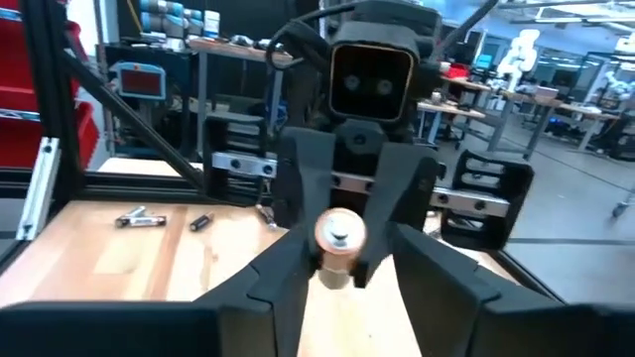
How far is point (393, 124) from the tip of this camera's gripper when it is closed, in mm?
102

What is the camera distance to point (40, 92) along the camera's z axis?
45.0cm

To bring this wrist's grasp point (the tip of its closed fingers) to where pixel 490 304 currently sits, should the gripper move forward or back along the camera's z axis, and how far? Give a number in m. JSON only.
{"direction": "back", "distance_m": 0.052}

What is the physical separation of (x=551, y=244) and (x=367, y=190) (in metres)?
2.940

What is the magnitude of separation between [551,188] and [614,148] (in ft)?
6.797

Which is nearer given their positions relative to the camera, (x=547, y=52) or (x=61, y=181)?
(x=61, y=181)

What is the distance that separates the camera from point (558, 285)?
6.556ft

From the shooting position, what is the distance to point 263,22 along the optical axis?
2.863 meters

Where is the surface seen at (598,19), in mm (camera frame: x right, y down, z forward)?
(3888, -2239, 4435)

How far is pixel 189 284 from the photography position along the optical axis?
0.406 meters

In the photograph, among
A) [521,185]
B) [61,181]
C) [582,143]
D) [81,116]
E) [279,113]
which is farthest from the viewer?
[582,143]

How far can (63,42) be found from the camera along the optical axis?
0.433 m

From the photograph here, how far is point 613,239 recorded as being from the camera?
2.723 m

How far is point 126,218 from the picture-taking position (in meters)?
0.491

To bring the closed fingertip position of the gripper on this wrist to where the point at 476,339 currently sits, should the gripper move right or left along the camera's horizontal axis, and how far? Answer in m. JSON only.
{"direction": "right", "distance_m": 0.018}

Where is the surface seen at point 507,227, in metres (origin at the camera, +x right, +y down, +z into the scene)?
(0.104, 0.026, 0.176)

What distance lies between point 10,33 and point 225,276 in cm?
135.5

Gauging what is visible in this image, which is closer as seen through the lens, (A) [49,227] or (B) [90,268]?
(B) [90,268]

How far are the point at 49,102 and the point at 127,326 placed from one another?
1.877ft

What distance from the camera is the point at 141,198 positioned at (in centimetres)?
55.4

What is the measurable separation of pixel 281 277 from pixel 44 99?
0.561 m

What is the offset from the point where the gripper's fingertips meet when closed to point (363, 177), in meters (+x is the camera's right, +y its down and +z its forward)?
(0.015, -0.020, 0.074)

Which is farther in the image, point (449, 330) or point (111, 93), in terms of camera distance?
point (111, 93)

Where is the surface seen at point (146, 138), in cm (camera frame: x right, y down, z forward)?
(-28.0, -6.8, 51.8)

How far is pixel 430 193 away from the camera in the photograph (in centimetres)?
16.3

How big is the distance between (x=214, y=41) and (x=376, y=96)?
8.485 ft

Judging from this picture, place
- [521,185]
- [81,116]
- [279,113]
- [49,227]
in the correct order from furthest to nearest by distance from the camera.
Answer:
[279,113] > [81,116] > [49,227] > [521,185]
